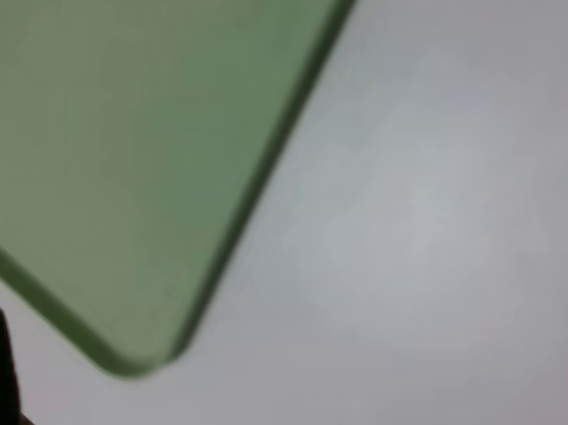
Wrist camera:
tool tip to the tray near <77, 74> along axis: 296 millimetres.
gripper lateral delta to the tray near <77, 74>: 122 millimetres to the left.
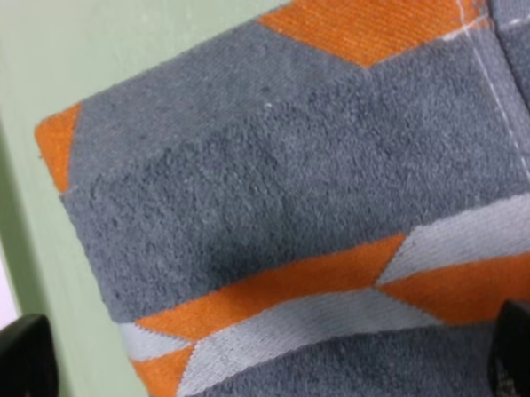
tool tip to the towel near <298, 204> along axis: 50 millimetres.
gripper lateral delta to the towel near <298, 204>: 11 millimetres to the right.
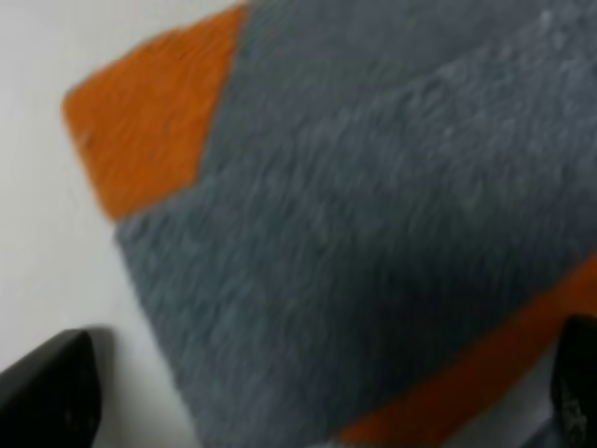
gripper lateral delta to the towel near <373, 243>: 11 millimetres to the right.
